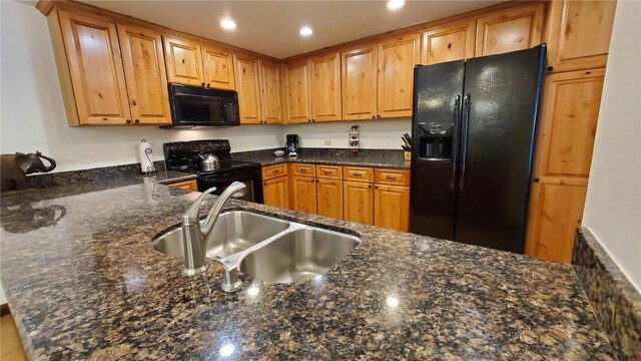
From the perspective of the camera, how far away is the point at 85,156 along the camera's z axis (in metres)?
2.33

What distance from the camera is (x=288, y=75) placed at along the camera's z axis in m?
3.62

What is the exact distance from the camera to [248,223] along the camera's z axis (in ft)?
4.42

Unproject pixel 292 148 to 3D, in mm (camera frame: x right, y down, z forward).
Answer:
(-408, -468, 3898)

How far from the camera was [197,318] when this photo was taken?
1.80ft

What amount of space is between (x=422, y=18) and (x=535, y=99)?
1.24 meters

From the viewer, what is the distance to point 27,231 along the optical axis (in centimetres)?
110

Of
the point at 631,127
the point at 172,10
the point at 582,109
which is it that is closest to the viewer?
the point at 631,127

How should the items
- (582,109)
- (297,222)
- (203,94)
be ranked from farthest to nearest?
(203,94)
(582,109)
(297,222)

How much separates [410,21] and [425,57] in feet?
1.18

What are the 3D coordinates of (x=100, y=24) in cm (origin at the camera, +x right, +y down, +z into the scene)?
(-173, -122, 207)

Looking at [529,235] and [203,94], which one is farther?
[203,94]

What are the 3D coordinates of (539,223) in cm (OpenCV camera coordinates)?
(168, 33, 202)

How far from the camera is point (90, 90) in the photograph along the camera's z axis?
2068 mm

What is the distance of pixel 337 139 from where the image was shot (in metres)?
3.69

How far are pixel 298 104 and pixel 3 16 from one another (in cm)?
262

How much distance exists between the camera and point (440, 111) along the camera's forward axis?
2193mm

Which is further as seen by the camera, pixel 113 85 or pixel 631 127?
pixel 113 85

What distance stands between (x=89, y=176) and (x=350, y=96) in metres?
2.71

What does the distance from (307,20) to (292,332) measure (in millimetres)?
2580

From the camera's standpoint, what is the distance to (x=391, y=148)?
10.6ft

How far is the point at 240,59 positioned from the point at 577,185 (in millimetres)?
3374

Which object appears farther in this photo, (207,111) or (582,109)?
(207,111)
